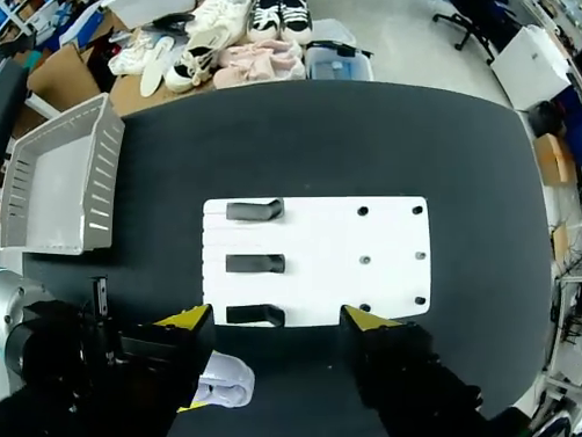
range to the board at 388,262: 0.292 m
the case at 224,379 z distance from camera: 0.121 m
3D distance between the board at 388,262 and the case at 224,379: 0.241 m
less depth (the surface at 426,303 vs the surface at 104,323): the surface at 104,323
range the surface at 129,245 to the surface at 416,70: 1.745 m
